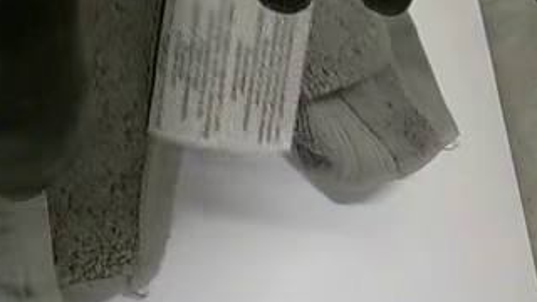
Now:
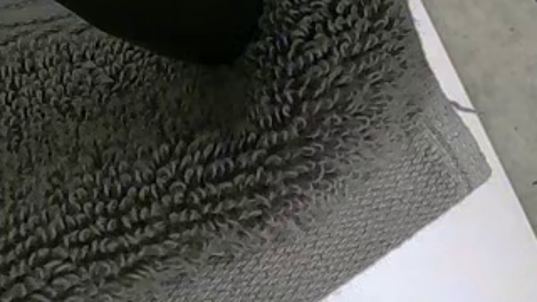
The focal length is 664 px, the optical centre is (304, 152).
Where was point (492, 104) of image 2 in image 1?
out of view
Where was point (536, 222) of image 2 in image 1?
out of view
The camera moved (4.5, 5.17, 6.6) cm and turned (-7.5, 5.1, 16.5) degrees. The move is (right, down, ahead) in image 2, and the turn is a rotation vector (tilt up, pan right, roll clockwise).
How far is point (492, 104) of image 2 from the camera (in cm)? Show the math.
Same point in image 1: out of view, so can't triangulate
Depth by eye ≈ 53.6 cm
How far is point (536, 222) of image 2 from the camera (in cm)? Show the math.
Same point in image 1: out of view, so can't triangulate
Depth by eye ≈ 52.5 cm
